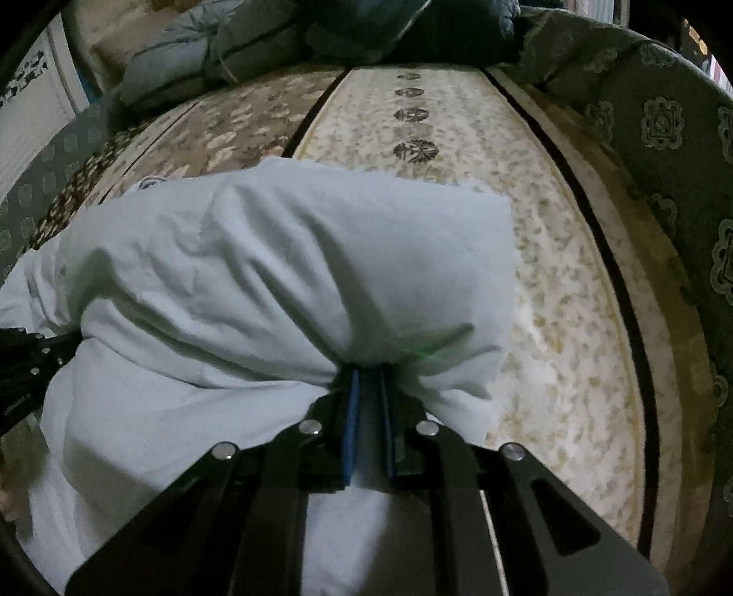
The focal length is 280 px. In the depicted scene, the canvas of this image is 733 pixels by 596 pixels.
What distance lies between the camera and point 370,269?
94mm

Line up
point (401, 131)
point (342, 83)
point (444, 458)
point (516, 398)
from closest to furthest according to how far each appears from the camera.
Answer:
1. point (444, 458)
2. point (516, 398)
3. point (401, 131)
4. point (342, 83)

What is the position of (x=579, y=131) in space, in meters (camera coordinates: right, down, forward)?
(0.282, -0.224, 0.242)

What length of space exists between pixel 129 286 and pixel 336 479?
117 mm

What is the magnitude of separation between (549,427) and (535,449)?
0.047 feet

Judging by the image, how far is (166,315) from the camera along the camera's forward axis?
0.315ft

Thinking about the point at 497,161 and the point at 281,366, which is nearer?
the point at 281,366

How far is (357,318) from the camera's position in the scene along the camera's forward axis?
0.10 m

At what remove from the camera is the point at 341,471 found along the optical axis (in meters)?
0.06

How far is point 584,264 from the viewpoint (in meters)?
0.17

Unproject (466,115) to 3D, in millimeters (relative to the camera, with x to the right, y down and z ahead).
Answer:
(129, -240, 293)

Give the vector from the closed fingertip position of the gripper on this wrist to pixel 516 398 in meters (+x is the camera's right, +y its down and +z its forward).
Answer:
(0.080, 0.017, 0.002)

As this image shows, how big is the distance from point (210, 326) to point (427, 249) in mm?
88

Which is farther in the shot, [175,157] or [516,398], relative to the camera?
[175,157]

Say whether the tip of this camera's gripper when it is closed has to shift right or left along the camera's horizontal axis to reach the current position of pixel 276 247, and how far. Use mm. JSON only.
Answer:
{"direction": "left", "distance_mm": 34}

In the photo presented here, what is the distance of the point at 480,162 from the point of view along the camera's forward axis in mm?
236

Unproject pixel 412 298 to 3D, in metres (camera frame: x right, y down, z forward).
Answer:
(0.015, -0.001, 0.095)

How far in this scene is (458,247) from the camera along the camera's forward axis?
93 millimetres

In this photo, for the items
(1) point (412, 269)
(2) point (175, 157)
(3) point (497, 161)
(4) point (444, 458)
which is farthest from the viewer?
(2) point (175, 157)

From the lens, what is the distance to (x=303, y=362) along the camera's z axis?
0.347 ft

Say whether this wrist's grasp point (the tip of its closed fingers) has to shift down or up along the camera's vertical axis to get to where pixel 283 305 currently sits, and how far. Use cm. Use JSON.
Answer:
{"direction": "up", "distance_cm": 3.5}

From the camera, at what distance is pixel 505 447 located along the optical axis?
64 millimetres

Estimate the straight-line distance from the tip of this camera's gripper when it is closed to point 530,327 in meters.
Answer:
0.10

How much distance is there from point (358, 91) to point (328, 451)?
0.49m

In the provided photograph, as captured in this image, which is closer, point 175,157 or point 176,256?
point 176,256

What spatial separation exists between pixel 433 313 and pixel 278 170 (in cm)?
8.3

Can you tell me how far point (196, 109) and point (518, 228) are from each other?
0.72 metres
